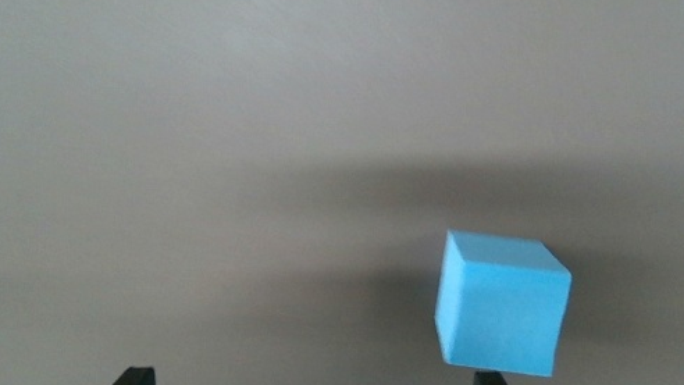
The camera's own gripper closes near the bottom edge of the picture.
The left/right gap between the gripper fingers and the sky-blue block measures 8 centimeters right.
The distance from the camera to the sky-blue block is 25 centimeters.
